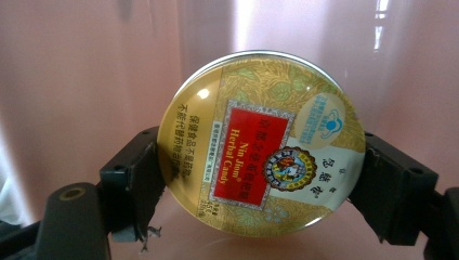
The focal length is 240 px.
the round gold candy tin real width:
2.7 inches.
